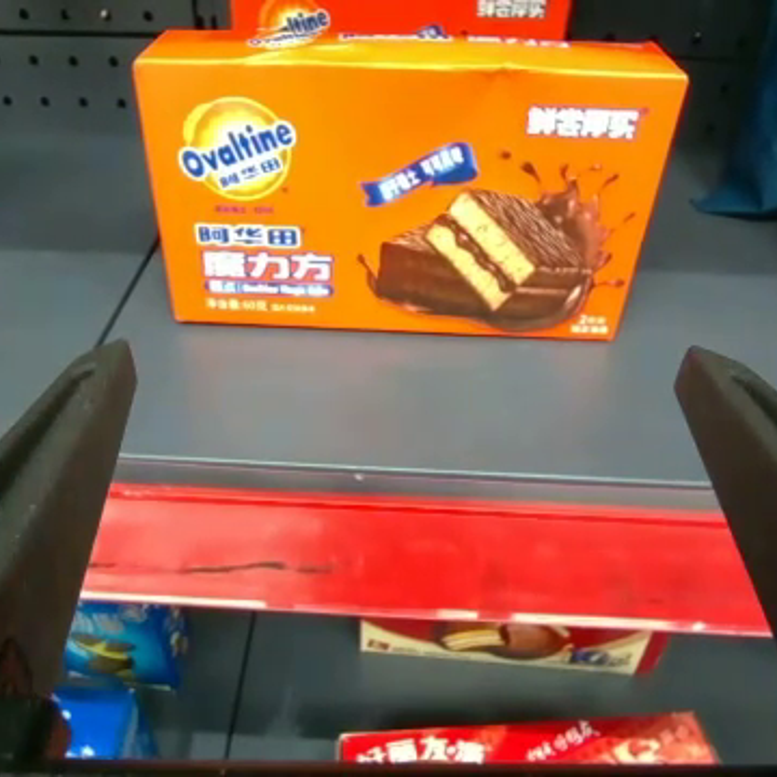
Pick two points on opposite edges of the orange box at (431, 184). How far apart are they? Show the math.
True span ≈ 16.5 cm
Edge pixels: (153, 176), (655, 192)
Apparent span = √((655 - 153)² + (192 - 176)²) = 502 px
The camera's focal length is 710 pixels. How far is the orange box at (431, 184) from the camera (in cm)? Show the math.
Depth = focal length × true span / apparent span = 710 × 16.5 / 502 = 23.3 cm
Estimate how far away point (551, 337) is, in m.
0.27
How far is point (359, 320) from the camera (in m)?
0.27
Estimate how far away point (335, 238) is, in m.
0.24
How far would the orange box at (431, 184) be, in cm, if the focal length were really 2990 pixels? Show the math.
Depth = focal length × true span / apparent span = 2990 × 16.5 / 502 = 98.3 cm
